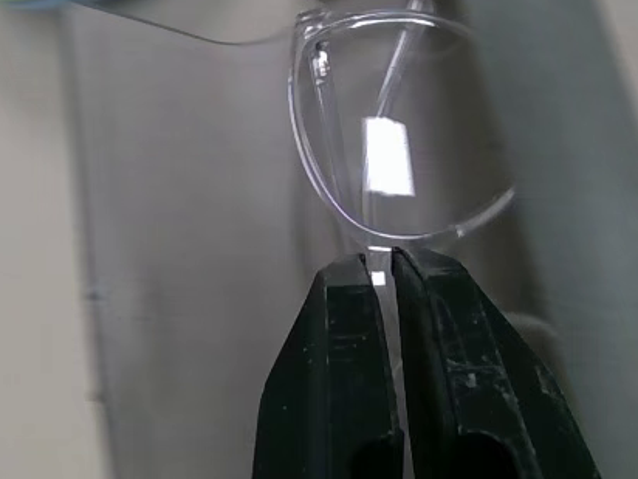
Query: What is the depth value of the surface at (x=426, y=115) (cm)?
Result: 12.7cm
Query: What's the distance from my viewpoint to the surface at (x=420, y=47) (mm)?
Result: 128mm
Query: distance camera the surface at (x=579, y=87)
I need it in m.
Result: 0.094m
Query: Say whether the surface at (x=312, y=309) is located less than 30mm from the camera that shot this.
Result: no
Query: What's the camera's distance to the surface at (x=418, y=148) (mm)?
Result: 127mm
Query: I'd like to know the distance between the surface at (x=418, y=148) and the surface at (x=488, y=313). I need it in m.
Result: 0.057m
